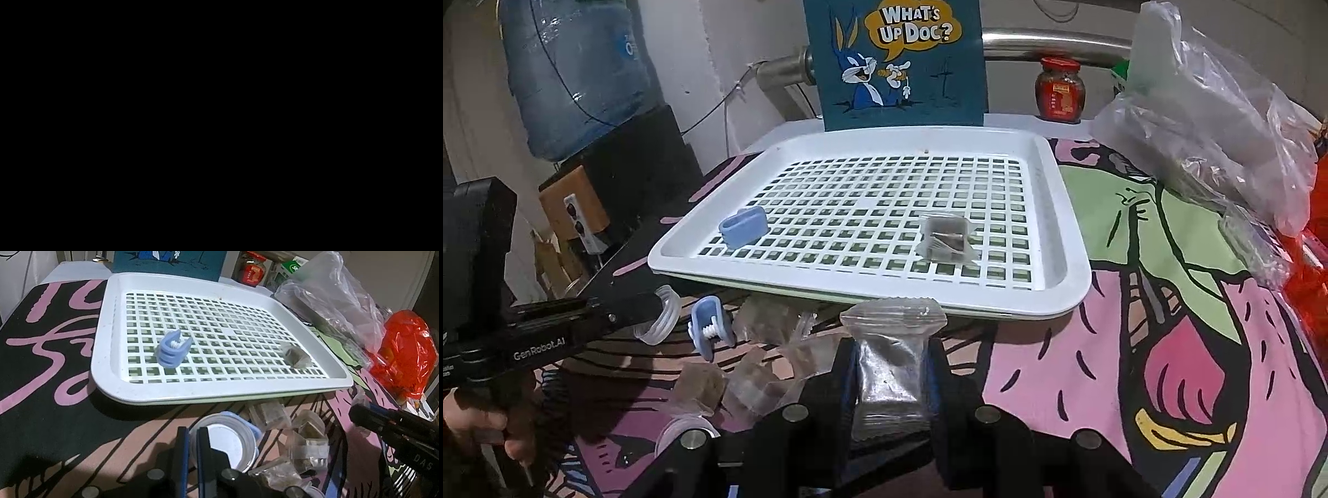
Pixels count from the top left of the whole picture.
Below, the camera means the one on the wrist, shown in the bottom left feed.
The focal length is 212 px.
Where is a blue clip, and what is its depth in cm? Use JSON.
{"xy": [173, 352], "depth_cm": 18.2}
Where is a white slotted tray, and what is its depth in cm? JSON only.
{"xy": [223, 393], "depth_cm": 15.0}
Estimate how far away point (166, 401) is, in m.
0.137
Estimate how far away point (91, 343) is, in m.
0.208
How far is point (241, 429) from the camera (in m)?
0.140
